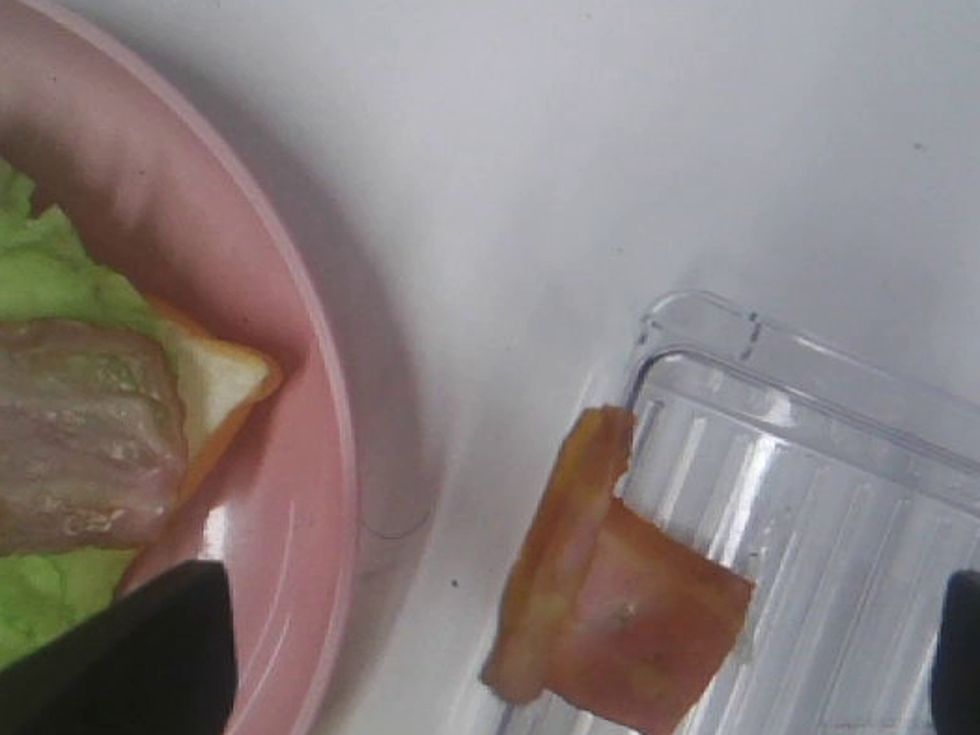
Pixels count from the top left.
Would a small move of the gripper to the camera's right take it farther from the lettuce near (47,277)?
1) no 2) yes
2) yes
If the gripper moved sideways into the lettuce near (47,277), which side of the gripper, right or left, would trail behind the contact, as the camera sees it?
1) left 2) right
2) right
